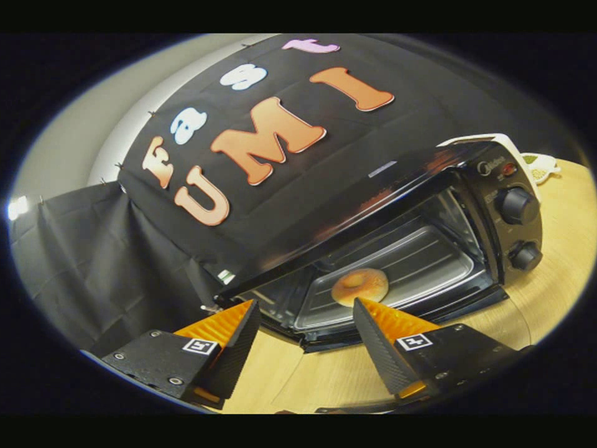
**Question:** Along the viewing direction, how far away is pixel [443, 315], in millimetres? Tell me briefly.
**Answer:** From the viewpoint of this photo, pixel [443, 315] is 140 mm away.

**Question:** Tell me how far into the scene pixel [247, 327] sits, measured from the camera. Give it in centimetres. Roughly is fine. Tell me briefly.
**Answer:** The range from the camera to pixel [247, 327] is 11 cm.

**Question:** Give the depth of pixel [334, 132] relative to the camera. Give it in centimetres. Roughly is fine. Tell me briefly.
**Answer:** Pixel [334, 132] is at a depth of 55 cm.

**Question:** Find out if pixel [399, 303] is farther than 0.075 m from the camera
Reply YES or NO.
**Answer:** YES

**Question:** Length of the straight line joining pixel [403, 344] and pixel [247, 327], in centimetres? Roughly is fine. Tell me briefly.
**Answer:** As the crow flies, pixel [403, 344] to pixel [247, 327] is 9 cm.

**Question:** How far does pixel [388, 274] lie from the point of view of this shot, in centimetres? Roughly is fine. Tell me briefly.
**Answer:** Looking through the camera, pixel [388, 274] is about 23 cm away.

